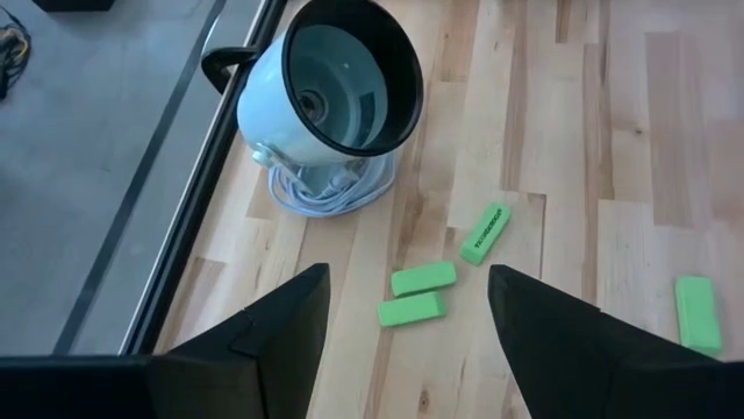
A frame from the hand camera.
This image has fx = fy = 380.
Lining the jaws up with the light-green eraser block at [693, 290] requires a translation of 238 mm to the right and 101 mm down.
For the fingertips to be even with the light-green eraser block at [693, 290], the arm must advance 158 mm.
